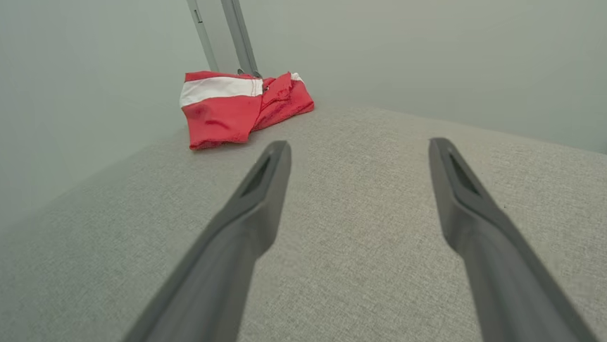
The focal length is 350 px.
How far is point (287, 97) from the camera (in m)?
0.519
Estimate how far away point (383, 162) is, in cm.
38.5
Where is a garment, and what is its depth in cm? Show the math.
Position in the image: (232, 104)
Opposite edges: (184, 112), (307, 92)
Apparent size = sqrt((307 - 184)^2 + (112 - 92)^2) = 125 px
Actual size: about 19.3 cm
Distance from the camera = focal length * actual size / apparent size = 350 * 19.3 / 125 = 54.0 cm
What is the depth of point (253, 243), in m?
0.080
